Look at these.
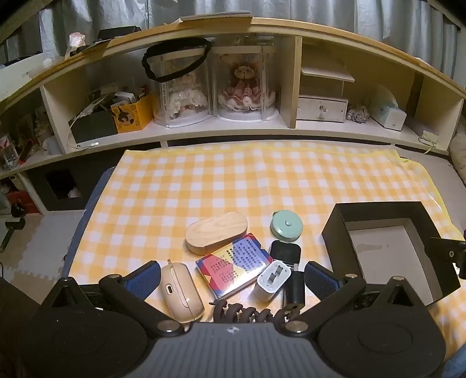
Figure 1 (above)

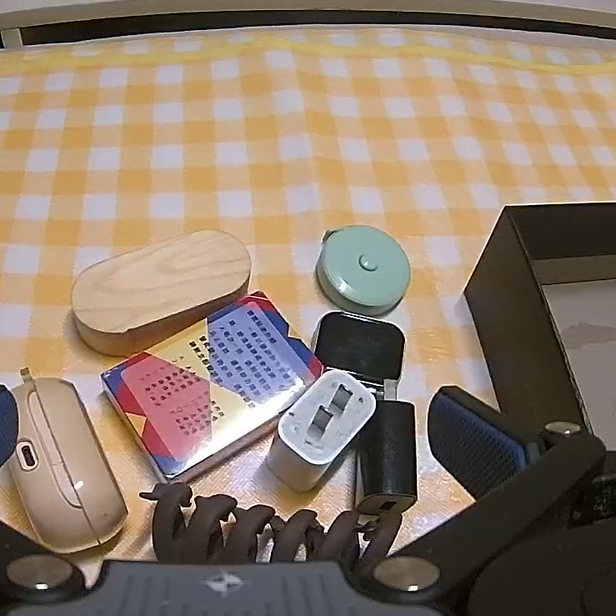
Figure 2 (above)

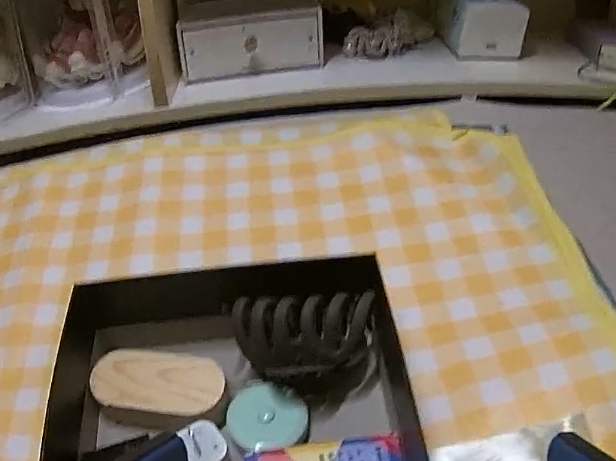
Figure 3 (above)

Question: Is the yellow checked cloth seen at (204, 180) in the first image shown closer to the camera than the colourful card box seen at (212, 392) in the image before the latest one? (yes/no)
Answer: No.

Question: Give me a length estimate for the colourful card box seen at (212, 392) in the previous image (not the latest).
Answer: 8.5 centimetres.

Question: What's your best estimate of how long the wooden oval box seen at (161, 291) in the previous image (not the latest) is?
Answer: 9.2 centimetres.

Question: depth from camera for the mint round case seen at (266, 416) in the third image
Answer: 33.1 centimetres.

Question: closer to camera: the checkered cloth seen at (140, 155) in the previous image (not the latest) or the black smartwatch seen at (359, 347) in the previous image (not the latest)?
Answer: The black smartwatch.

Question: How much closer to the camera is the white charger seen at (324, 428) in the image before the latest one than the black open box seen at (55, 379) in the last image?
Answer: 5.1 centimetres.

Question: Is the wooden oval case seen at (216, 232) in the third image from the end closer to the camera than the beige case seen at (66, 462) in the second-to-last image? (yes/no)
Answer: No.

